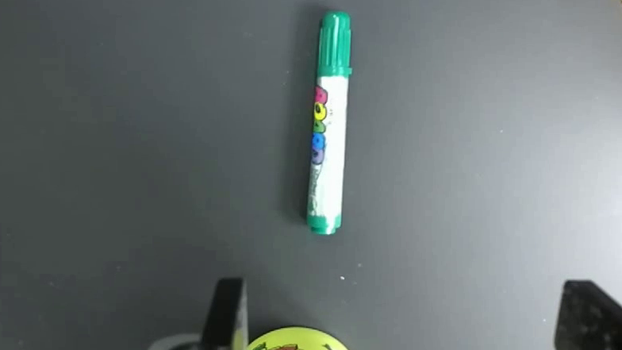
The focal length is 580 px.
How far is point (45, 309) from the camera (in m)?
0.35
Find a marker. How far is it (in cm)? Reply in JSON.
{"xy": [334, 36], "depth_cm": 30.5}
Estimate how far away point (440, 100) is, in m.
0.33
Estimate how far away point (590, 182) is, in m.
0.34
